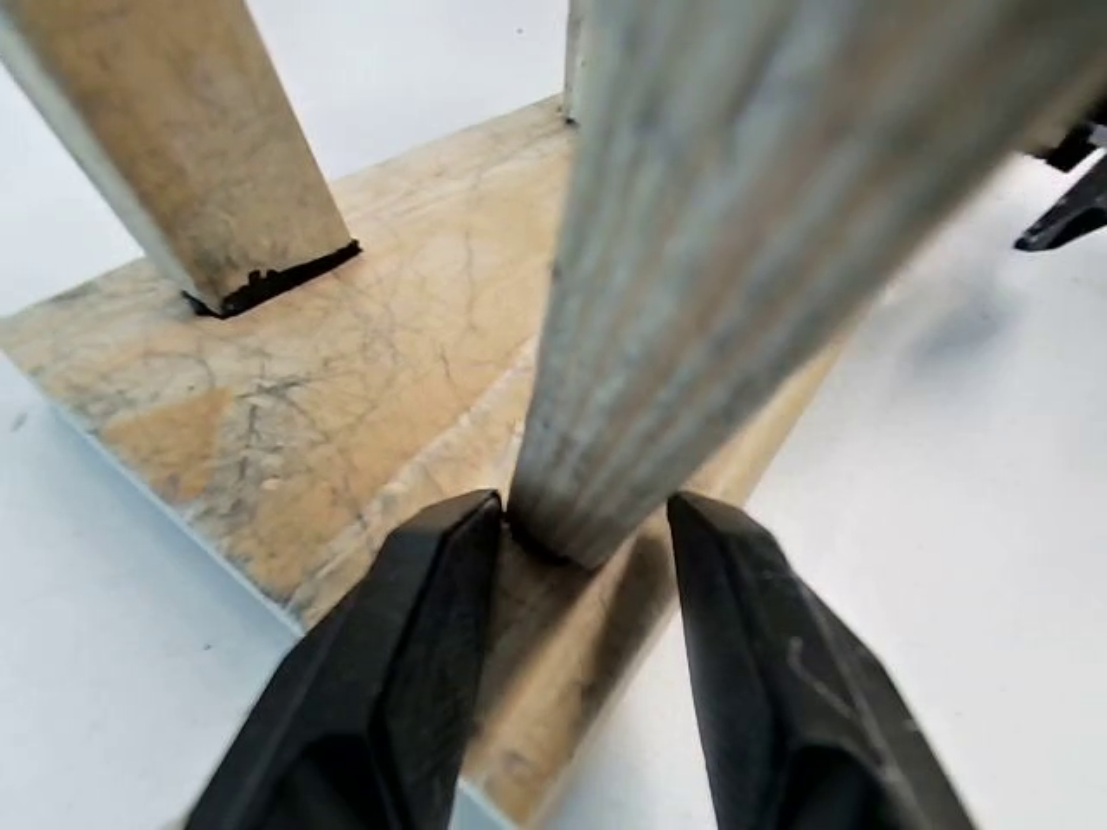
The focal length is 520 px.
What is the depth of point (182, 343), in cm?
12.3
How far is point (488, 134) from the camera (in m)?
0.203
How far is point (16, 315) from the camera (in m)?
0.124
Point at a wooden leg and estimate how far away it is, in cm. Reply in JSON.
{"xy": [159, 94], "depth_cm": 10.1}
